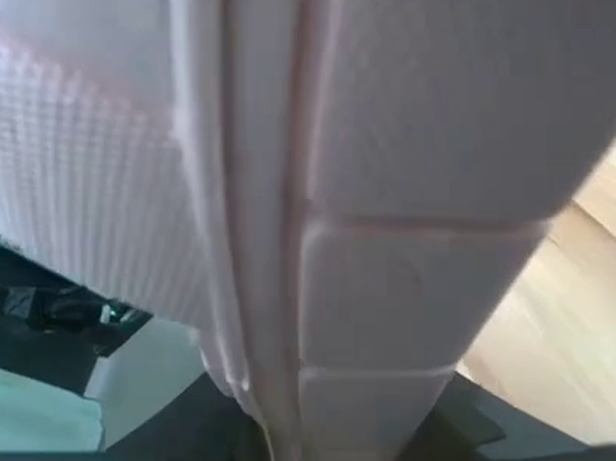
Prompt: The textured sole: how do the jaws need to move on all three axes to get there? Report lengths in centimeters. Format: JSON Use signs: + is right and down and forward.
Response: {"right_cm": -0.9, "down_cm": -4.8, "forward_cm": -4.8}

